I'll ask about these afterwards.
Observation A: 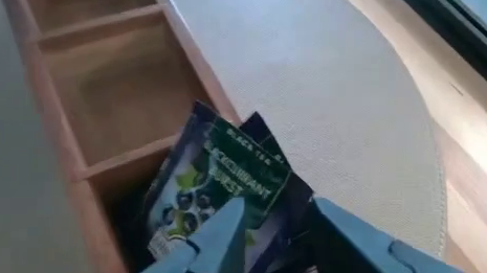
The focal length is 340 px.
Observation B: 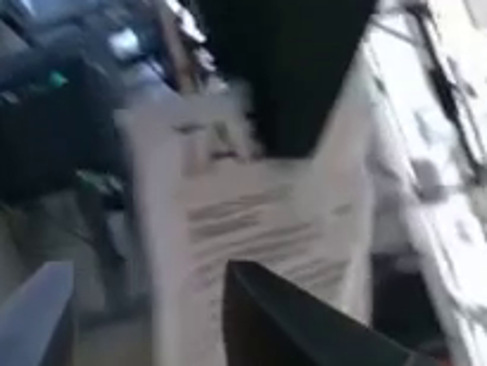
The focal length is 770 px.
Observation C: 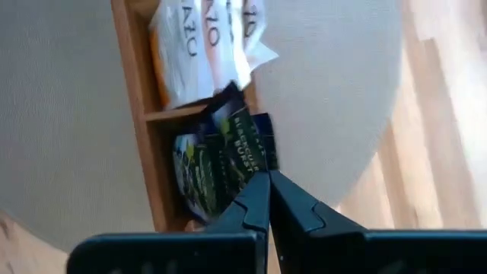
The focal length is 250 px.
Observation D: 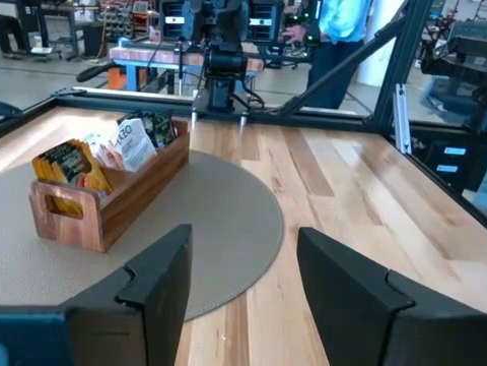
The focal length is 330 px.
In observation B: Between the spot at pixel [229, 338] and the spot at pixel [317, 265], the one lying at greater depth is the spot at pixel [317, 265].
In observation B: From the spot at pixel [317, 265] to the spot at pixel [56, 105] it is 2911 millimeters.
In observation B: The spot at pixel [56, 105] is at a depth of 2957 millimeters.
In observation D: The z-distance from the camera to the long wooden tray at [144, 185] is 375 millimeters.
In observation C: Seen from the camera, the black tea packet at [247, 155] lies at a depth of 118 millimeters.
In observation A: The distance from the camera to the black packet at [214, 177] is 122 millimeters.
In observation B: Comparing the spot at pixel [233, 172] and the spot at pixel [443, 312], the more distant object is the spot at pixel [443, 312].
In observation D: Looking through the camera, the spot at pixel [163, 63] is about 1649 millimeters away.
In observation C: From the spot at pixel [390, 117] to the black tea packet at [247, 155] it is 149 millimeters.
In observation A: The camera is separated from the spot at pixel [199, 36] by 244 millimeters.
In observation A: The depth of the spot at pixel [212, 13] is 255 millimeters.
